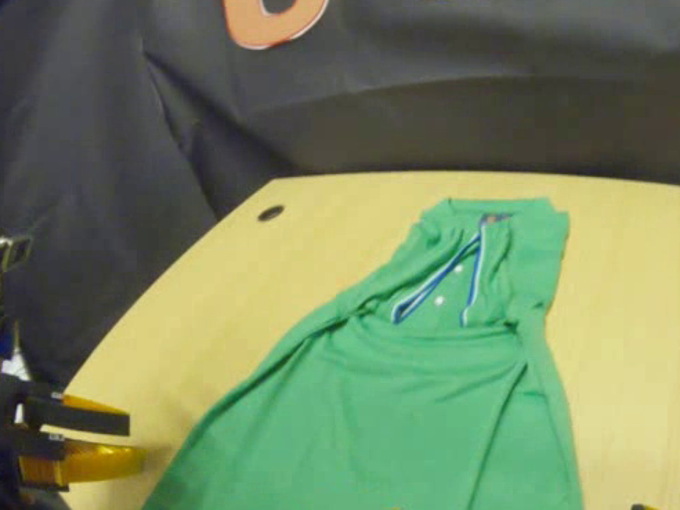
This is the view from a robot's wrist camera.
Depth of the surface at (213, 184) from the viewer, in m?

1.102 metres

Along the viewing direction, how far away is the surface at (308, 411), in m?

0.376 metres

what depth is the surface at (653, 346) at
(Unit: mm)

291 millimetres

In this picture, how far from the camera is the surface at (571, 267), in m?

0.416 metres

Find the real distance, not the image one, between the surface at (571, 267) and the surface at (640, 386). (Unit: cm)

18.3 centimetres

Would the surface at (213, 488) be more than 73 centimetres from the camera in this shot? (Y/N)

N

